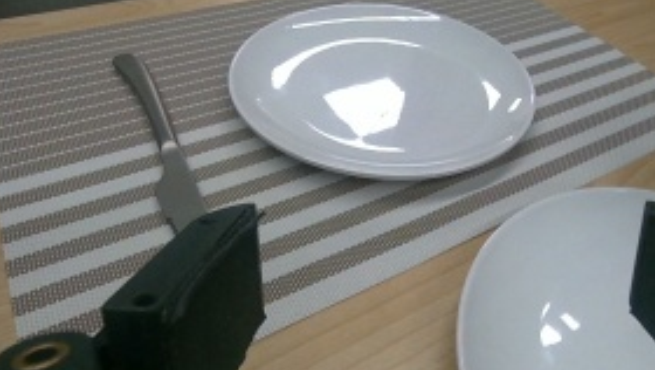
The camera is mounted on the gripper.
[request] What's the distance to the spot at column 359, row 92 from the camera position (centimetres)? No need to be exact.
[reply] I'd estimate 35 centimetres.
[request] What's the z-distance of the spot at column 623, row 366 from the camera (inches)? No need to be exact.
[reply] The spot at column 623, row 366 sits about 8 inches away.
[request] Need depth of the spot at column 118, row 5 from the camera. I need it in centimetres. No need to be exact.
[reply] It's about 44 centimetres away.
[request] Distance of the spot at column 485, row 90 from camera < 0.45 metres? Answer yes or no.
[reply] Yes.
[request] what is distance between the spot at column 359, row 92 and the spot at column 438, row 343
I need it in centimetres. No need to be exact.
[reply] ~19 centimetres
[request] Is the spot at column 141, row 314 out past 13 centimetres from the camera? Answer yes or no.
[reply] No.
